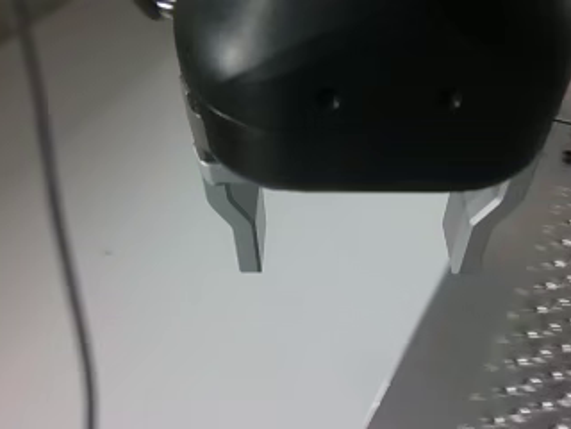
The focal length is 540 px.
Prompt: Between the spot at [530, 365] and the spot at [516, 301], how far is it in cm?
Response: They're about 4.5 centimetres apart.

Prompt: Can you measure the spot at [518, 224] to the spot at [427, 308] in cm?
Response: Roughly 9.8 centimetres.

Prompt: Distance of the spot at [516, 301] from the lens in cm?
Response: Maybe 33.6 centimetres.

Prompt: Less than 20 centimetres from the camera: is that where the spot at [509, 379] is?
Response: No.

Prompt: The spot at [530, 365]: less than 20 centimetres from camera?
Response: No.

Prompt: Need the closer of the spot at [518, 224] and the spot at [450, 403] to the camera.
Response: The spot at [450, 403] is the nearer one.

